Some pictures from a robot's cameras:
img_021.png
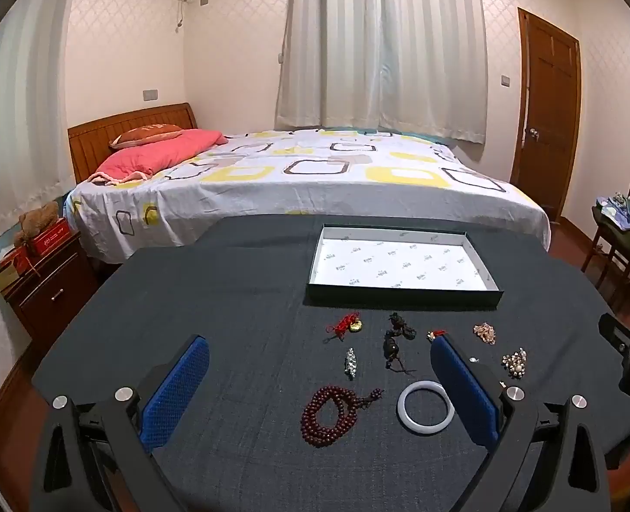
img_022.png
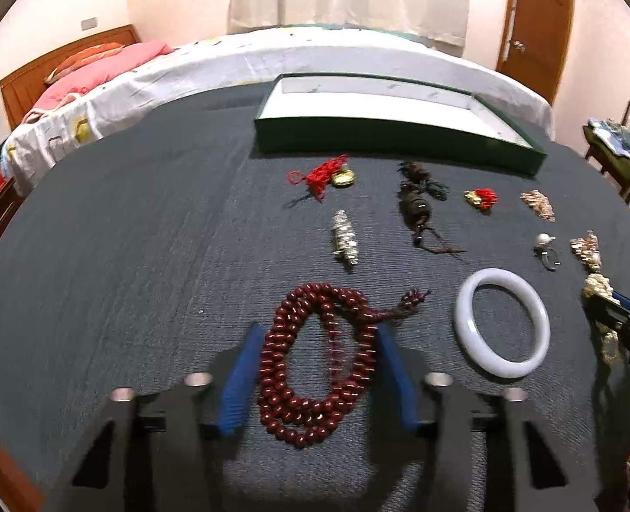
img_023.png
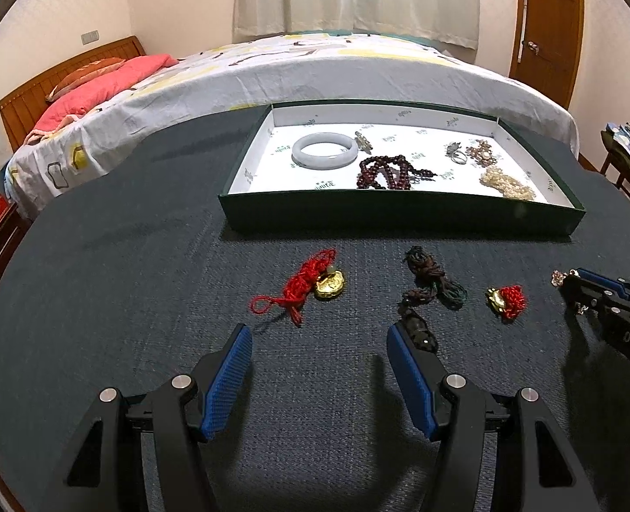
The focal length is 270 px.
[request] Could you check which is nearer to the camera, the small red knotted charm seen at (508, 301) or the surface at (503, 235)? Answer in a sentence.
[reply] Looking at the small red knotted charm seen at (508, 301) and the surface at (503, 235), what sits nearer the lens is the small red knotted charm seen at (508, 301).
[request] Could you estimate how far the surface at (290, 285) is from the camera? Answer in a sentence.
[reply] The camera sees the surface at (290, 285) at a depth of 15.3 cm.
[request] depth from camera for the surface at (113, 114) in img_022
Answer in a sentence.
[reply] Measured from the camera, the surface at (113, 114) in img_022 is 49.6 cm away.
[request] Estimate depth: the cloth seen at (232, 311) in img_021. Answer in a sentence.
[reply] The estimated depth of the cloth seen at (232, 311) in img_021 from the camera is 40.0 cm.
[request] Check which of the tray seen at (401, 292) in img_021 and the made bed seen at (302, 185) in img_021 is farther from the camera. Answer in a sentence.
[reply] Of the pair the tray seen at (401, 292) in img_021 and the made bed seen at (302, 185) in img_021, the one farther out is the made bed.
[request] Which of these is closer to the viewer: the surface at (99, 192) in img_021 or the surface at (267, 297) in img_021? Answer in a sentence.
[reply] Of the surface at (99, 192) in img_021 and the surface at (267, 297) in img_021, the lower depth value goes to the surface at (267, 297) in img_021.
